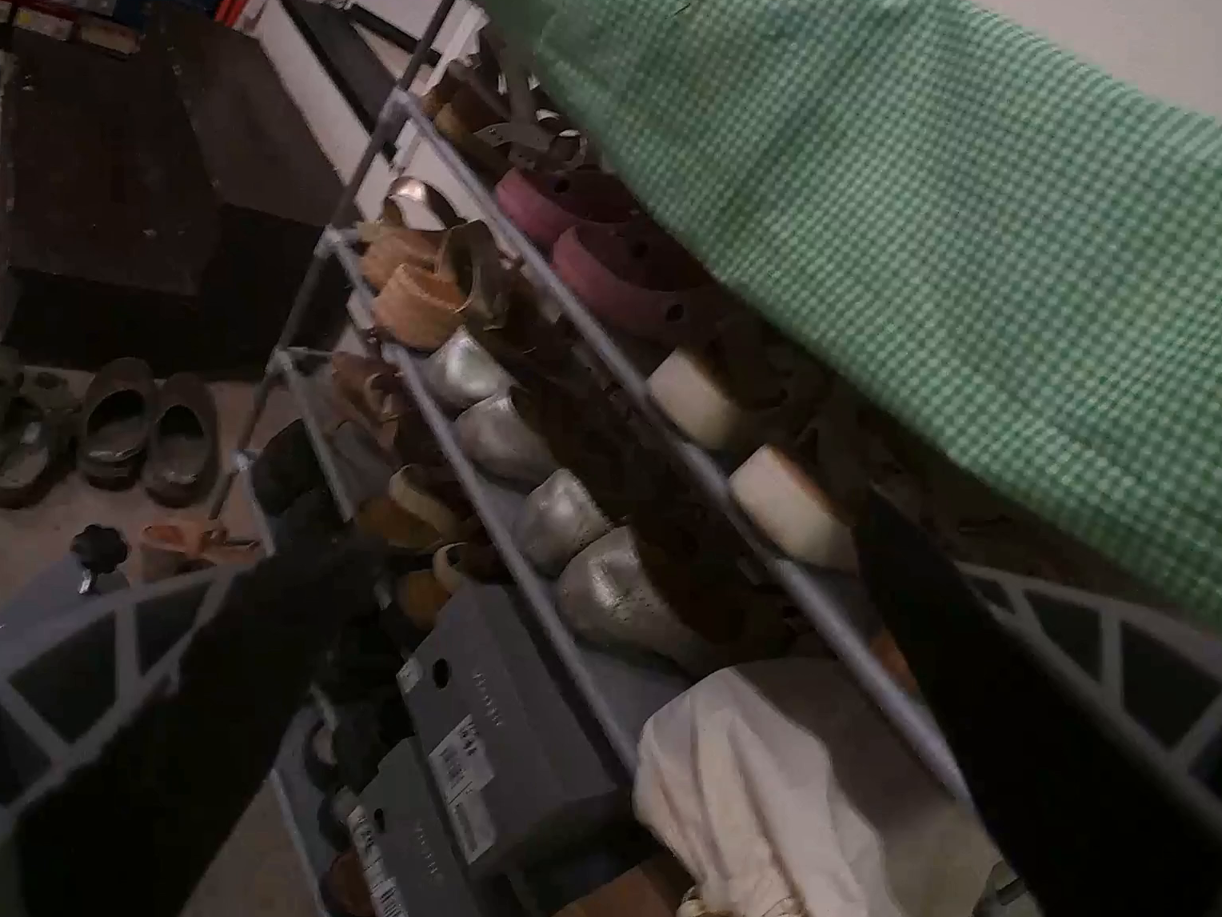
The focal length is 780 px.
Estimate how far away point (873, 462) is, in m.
0.424
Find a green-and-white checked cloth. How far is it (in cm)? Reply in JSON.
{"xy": [1141, 323], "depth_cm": 29.9}
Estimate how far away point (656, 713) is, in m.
0.525
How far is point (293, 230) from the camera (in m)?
1.232
